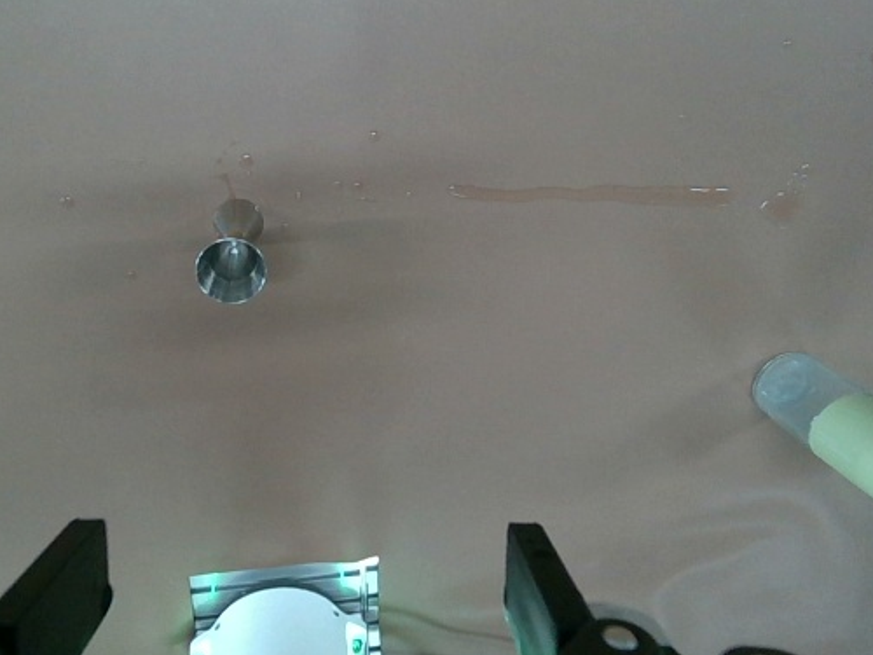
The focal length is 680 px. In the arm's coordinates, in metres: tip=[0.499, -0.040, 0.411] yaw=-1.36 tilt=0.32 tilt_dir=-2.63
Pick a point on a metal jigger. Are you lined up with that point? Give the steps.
Metal jigger: at (233, 264)
Going straight down, the gripper lands at: (287, 154)
Offset right in the image: about -0.043 m
Offset up in the image: about -0.054 m
Image right, in the arm's axes = (cos(yaw), sin(yaw)) = (cos(-1.36), sin(-1.36)) = (0.209, -0.978)
Image up, in the arm's axes = (-sin(yaw), cos(yaw)) = (0.978, 0.209)
Move = offset right * image right + offset up * image up = -0.043 * (0.209, -0.978) + (-0.054) * (0.978, 0.209) = (-0.062, 0.031) m
Target = tip + move = (0.499, -0.040) + (-0.062, 0.031) = (0.437, -0.009) m
Distance to move = sqrt((-0.062)^2 + 0.031^2) = 0.069 m
Lined up (within 0.02 m)? 0.069 >= 0.02, so no
